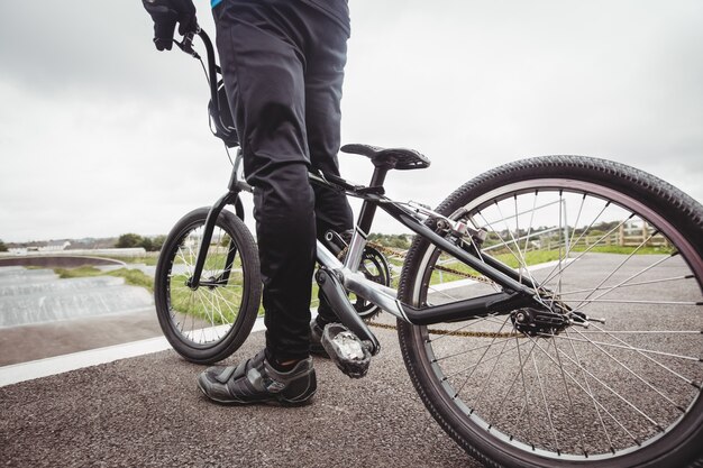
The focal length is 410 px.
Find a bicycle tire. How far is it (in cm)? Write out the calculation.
Pixel: (212, 303)
Opposite edges: (202, 363), (208, 208)
Apparent span = √((208 - 202)² + (363 - 208)²) = 155 px
Real span ≈ 50.3 cm
Depth = focal length · real span / apparent span = 410 · 50.3 / 155 = 133.1 cm
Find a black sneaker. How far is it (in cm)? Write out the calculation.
Pixel: (259, 383)
Opposite edges: (198, 383), (316, 383)
Apparent span = 316 - 198 = 118 px
Real span ≈ 26.3 cm
Depth = focal length · real span / apparent span = 410 · 26.3 / 118 = 91.4 cm
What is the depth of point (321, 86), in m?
1.067
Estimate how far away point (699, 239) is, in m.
0.603
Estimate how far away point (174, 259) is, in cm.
141.4
